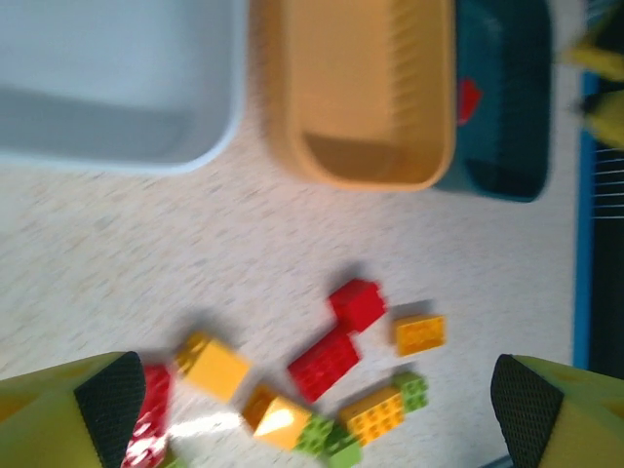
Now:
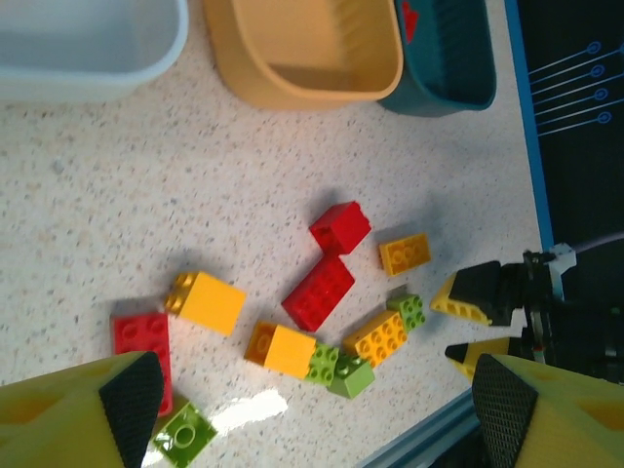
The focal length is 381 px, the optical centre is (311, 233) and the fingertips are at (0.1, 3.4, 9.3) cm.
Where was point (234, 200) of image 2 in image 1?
[259, 265]
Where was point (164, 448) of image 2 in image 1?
out of view
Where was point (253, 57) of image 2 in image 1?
[298, 148]
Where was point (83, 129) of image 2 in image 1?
[132, 189]
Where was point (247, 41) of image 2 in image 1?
[290, 133]
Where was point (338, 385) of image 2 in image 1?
[324, 460]
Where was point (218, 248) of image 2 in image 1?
[235, 309]
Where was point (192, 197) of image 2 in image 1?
[220, 259]
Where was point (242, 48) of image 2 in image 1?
[289, 137]
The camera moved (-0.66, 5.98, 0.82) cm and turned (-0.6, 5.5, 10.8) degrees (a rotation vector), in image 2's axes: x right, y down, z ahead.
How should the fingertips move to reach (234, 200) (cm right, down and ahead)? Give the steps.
Same point in image 1: (259, 265)
Lens distortion: small
Without the rotation = (259, 265) rotated by (0.6, -5.5, -10.8) degrees = (228, 274)
Shift in y = 274 - 200 = 74 px
Pixels from centre = 274 - 233 = 41 px
Depth = (focal length * move down - pixels from centre * move ahead) / shift = (381 * 5.98 - 41 * 0.82) / 74 = (2278.38 - 33.62) / 74 = 2244.76 / 74 = 30.3 cm
Right of the camera = (x - centre x) * depth / focal length = (234 - 311) * 30.3 / 381 = -6.1 cm
Down from the camera = (y - centre y) * depth / focal length = (200 - 233) * 30.3 / 381 = -2.6 cm
From the fingertips = (right, down, depth) - fingertips = (-6.1, -2.6, 30.3) - (0.1, 3.4, 9.3) = (-6.2, -6.0, 21.0) cm
Between the fingers? no
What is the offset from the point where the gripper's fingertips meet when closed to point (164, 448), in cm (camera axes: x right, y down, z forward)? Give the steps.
Same point in image 1: out of view, so can't triangulate
Estimated depth: about 23.2 cm
Right of the camera: about -9.1 cm
Down from the camera: about 13.3 cm
From the fingertips = (right, down, depth) - fingertips = (-9.1, 13.3, 23.2) - (0.1, 3.4, 9.3) = (-9.2, 9.9, 13.9) cm
Between the fingers? no
